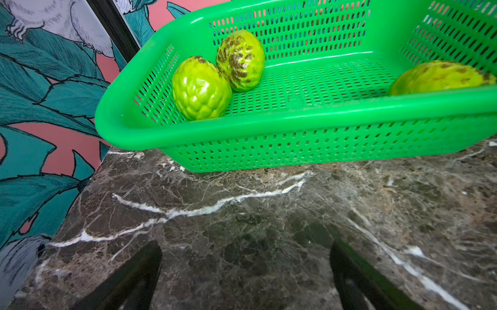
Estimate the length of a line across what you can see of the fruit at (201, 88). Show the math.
True size ~ 6.2 cm
Opposite edges: (180, 110), (219, 72)
Size in the image = sqrt((219 - 180)**2 + (110 - 72)**2) = 54 px
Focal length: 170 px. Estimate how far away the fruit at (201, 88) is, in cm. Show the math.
Distance from the camera = focal length * true size / size in the image = 170 * 6.2 / 54 = 19.5 cm
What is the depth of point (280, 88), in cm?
26.8
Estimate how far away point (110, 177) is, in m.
0.235
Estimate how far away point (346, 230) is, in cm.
14.7
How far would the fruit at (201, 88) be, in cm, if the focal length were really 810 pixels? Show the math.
Distance from the camera = focal length * true size / size in the image = 810 * 6.2 / 54 = 93.0 cm
